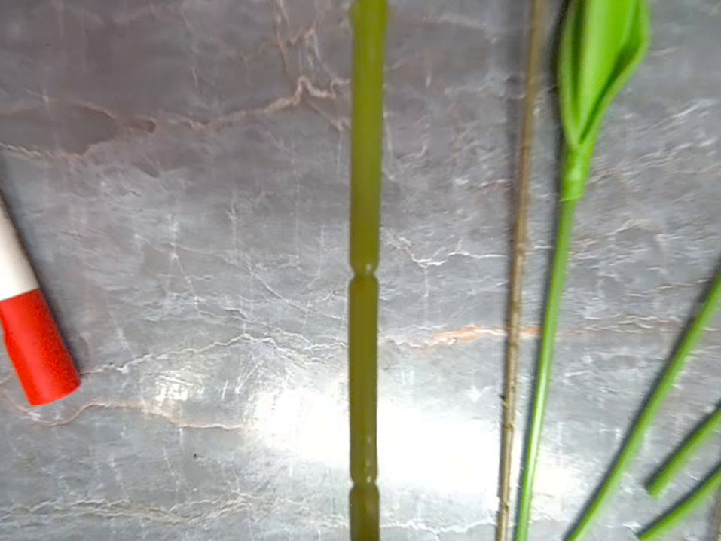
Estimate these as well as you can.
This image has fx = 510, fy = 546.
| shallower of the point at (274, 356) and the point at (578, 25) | The point at (578, 25). |
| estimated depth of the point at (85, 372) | 19.9 cm. |
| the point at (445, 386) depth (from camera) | 20.9 cm. |
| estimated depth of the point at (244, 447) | 20.8 cm. |
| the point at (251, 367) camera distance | 20.2 cm. |
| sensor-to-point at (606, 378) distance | 21.2 cm. |
